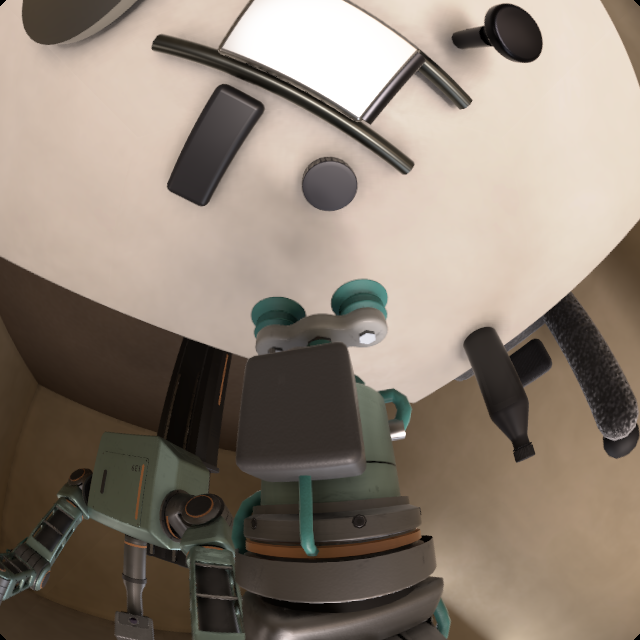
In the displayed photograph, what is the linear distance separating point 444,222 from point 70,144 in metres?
0.444

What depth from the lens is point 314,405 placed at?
0.212 ft

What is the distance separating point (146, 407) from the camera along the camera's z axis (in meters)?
2.523

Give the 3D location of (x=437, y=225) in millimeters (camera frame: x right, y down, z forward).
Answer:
(137, -110, 280)

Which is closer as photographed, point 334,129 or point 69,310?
point 334,129

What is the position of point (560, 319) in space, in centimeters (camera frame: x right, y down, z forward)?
(55.6, -0.1, 45.0)

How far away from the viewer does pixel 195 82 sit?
0.154 m

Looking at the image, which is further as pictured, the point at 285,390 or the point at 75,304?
the point at 75,304

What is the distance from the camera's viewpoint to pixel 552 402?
1.161 m

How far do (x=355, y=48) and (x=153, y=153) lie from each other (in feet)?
0.683

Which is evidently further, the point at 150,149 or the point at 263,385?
the point at 150,149

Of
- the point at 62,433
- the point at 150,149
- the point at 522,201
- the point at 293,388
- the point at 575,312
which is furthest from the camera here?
the point at 62,433

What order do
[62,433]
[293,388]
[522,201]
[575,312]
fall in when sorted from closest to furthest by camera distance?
1. [293,388]
2. [522,201]
3. [575,312]
4. [62,433]

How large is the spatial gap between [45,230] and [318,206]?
38.9cm

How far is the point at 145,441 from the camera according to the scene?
0.512 metres

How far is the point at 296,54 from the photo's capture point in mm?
116

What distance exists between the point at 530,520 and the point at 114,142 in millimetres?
2149

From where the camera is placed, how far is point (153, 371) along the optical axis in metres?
1.950

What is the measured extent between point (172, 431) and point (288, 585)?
2.910ft

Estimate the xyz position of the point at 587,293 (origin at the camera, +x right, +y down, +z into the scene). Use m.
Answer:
(1.711, -0.169, 1.115)

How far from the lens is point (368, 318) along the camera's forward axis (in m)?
0.127

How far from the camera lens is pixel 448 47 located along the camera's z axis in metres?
0.132

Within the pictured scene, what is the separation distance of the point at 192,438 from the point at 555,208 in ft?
3.258
